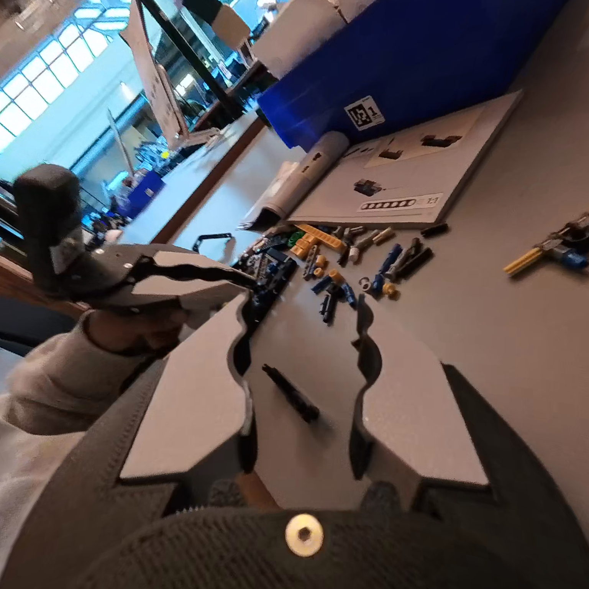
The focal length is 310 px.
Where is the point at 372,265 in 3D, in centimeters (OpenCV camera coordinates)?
(5.8, -2.0, 22.6)

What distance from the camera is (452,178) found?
0.718 feet

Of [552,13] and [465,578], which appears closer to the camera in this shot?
[465,578]

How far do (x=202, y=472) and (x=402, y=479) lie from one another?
4.2 cm

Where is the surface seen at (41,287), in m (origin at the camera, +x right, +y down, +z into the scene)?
(-0.224, -0.004, 0.286)

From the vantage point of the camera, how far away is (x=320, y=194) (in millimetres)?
347

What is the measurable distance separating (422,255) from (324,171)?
22.0 centimetres

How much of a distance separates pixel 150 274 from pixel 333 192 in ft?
0.663

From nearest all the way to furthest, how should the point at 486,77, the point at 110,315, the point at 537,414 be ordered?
the point at 537,414
the point at 486,77
the point at 110,315

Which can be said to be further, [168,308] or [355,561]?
[168,308]

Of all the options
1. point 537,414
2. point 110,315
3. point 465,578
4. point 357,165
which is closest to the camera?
point 465,578

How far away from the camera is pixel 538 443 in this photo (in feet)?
0.334

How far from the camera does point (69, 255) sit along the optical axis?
0.280m

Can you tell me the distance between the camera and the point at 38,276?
0.913 ft

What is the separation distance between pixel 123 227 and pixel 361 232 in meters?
2.188

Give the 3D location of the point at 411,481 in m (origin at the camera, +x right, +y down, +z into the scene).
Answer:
(0.024, 0.039, 0.060)

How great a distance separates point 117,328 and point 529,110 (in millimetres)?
384

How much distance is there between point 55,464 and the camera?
23.8cm

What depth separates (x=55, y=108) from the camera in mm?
5207

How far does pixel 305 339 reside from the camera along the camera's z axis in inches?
8.81

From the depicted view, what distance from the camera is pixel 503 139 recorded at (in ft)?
0.710

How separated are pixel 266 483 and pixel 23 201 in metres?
0.253
